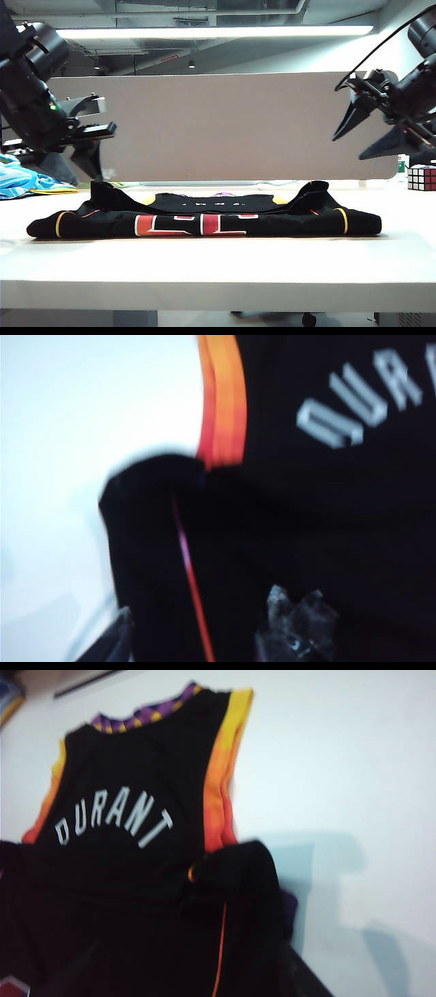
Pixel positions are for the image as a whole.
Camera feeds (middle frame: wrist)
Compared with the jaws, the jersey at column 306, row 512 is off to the right.
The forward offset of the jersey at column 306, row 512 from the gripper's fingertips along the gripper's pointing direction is 8.2 centimetres.
